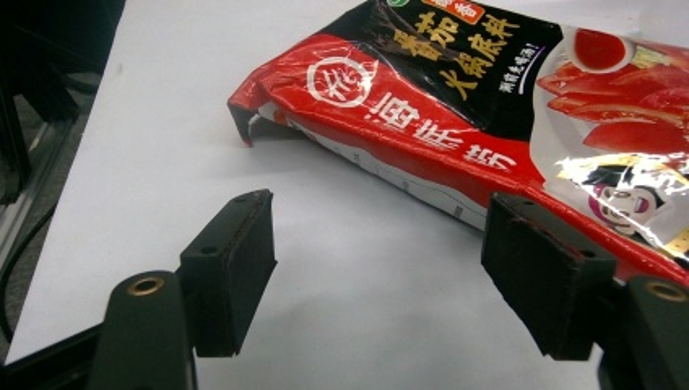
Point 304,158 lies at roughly 15.9 cm from the camera.
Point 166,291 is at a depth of 6.2 cm.
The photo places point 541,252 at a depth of 7.3 cm.
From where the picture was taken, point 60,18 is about 105.4 cm away.
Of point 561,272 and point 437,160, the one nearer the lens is point 561,272.
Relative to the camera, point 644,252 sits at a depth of 9.7 cm.
